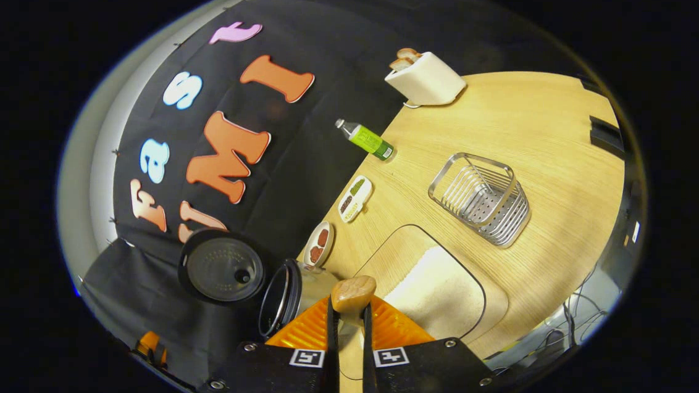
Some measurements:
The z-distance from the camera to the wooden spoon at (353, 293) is 11.0 centimeters.
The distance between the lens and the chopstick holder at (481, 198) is 25.3 centimeters.
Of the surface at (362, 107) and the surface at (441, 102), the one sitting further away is the surface at (362, 107).
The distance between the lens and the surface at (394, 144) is 67.0 centimeters.
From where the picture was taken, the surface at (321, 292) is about 31.2 centimeters away.
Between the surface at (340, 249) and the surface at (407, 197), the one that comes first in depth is the surface at (407, 197).
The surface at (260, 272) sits 44.6 centimeters from the camera.
